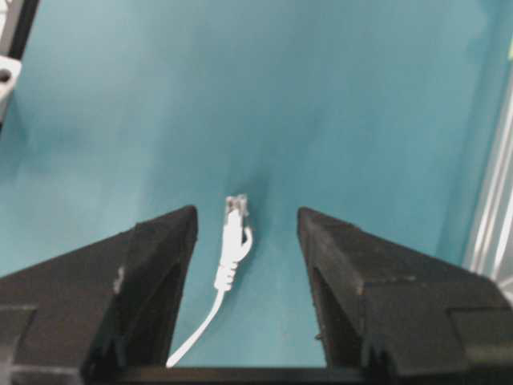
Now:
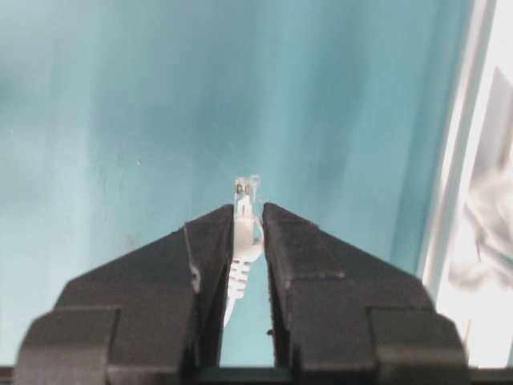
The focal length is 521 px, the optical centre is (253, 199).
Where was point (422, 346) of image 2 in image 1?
on the gripper
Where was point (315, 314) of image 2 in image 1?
on the gripper
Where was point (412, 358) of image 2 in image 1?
on the gripper
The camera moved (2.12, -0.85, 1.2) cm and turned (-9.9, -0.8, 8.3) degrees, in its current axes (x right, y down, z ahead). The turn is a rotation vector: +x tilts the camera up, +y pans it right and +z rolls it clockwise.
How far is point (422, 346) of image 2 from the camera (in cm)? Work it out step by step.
Same point in image 1: it moves with the camera, so can't triangulate
Estimated depth ≈ 7.1 cm
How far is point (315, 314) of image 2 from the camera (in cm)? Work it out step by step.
Same point in image 1: it moves with the camera, so can't triangulate
Estimated depth ≈ 7.8 cm
